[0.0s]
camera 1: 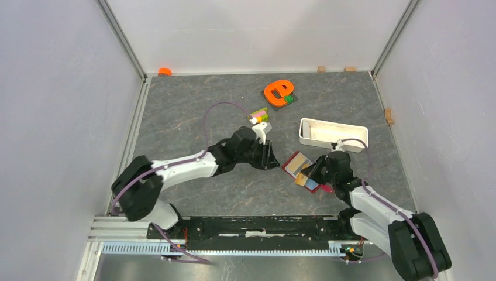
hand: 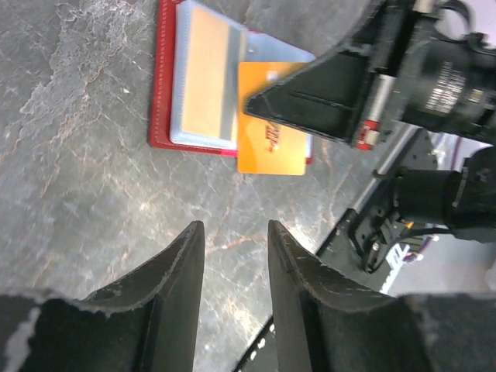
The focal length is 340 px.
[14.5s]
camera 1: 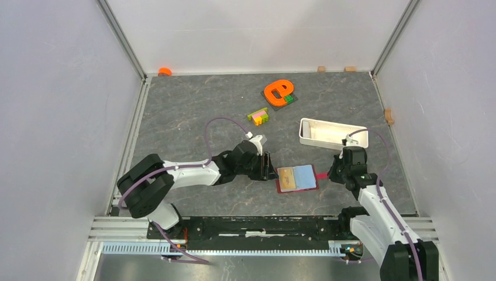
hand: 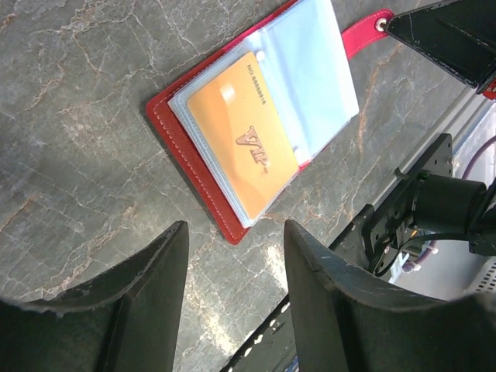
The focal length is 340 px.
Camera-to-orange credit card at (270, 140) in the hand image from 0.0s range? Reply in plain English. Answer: The range from the camera to the orange credit card at (270, 140) in the hand image from 0.0s is 0.27m.
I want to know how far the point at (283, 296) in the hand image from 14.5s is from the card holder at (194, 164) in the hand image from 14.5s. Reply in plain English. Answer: Going straight from the point at (283, 296) in the hand image from 14.5s to the card holder at (194, 164) in the hand image from 14.5s covers 0.15m.
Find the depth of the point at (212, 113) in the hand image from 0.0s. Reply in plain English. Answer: Measured from the camera, the point at (212, 113) in the hand image from 0.0s is 0.24m away.
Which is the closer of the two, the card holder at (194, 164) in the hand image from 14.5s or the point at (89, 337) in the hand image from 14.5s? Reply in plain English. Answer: The card holder at (194, 164) in the hand image from 14.5s and the point at (89, 337) in the hand image from 14.5s differ in depth, and the closer of them is the point at (89, 337) in the hand image from 14.5s.
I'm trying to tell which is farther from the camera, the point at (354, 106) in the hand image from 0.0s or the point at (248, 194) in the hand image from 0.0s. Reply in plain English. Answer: In terms of distance to the camera, between the point at (354, 106) in the hand image from 0.0s and the point at (248, 194) in the hand image from 0.0s the larger belongs to the point at (248, 194) in the hand image from 0.0s.
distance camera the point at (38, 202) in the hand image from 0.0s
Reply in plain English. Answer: Along the camera's viewing axis, the point at (38, 202) in the hand image from 0.0s is 0.19m out.
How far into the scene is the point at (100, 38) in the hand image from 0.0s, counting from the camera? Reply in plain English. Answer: The estimated depth of the point at (100, 38) in the hand image from 0.0s from the camera is 0.21m.
